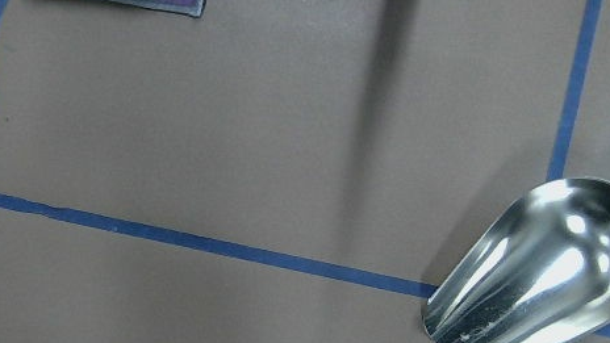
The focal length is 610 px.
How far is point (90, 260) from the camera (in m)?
0.43
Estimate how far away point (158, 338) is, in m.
0.43
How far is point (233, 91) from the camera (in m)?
0.42
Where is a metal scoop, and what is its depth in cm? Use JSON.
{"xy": [567, 260], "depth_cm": 38.9}
